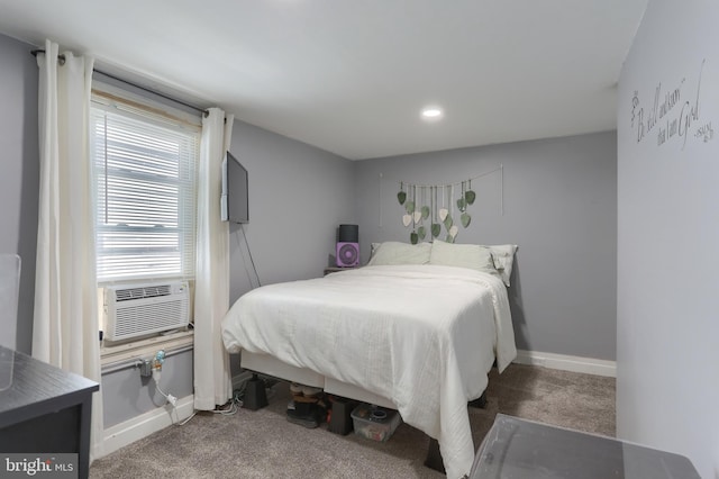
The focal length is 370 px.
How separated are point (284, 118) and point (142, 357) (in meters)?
2.04

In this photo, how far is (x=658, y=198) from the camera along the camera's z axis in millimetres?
1272

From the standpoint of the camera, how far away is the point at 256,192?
130 inches

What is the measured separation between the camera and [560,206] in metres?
3.61

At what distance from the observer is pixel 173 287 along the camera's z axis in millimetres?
2594

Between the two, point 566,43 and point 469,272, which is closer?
point 566,43

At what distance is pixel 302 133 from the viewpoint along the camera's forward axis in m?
3.54

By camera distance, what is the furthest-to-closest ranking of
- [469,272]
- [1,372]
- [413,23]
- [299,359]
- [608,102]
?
[469,272]
[608,102]
[299,359]
[413,23]
[1,372]

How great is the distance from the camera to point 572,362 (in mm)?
3520

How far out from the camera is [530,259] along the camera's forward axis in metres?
3.74

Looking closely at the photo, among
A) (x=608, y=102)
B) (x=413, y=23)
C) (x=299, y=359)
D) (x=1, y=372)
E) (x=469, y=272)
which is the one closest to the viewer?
(x=1, y=372)

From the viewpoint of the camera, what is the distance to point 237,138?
313cm

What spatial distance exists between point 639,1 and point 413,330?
173 cm

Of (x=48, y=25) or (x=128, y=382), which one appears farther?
(x=128, y=382)

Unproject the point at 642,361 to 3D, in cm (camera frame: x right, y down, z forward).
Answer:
(116, 50, 153)

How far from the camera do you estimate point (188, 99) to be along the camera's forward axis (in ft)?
8.82

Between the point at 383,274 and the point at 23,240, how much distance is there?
2.52m

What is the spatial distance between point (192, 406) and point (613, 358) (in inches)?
140

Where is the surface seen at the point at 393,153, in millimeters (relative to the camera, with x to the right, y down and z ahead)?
(398, -999, 4348)

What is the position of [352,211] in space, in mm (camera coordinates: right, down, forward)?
(-91, -345, 4684)

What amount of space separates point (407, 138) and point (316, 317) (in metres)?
2.20

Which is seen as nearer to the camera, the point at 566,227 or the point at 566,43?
the point at 566,43

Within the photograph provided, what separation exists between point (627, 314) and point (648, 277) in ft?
1.80
